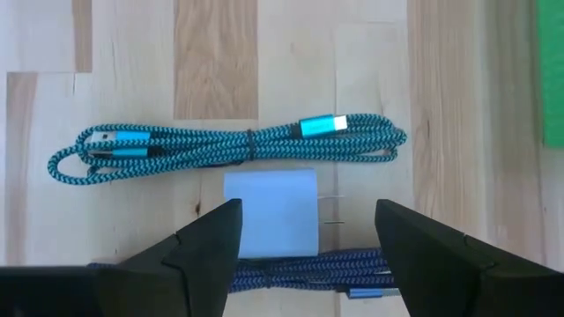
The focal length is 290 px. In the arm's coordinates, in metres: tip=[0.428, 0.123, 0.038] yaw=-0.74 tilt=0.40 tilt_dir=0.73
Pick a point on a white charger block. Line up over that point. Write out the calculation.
White charger block: pixel (268, 211)
Going straight down, the gripper lands at: (303, 202)
Gap right in the picture ≈ -0.016 m
Gap up in the picture ≈ -0.005 m
Picture right, in the arm's axes = (cos(yaw), sin(yaw)) = (cos(-0.74), sin(-0.74)) = (0.738, -0.674)
Picture up, in the arm's axes = (-sin(yaw), cos(yaw)) = (0.674, 0.738)
Move = gap right · picture right + gap up · picture up = -0.016 · (0.738, -0.674) + (-0.005) · (0.674, 0.738) = (-0.015, 0.007) m
Target = tip + move = (0.428, 0.123) + (-0.015, 0.007) = (0.413, 0.130) m
Length of the move = √((-0.015)² + 0.007²) = 0.017 m
Lined up to begin with (within 0.02 m)? 0.017 < 0.02, so yes
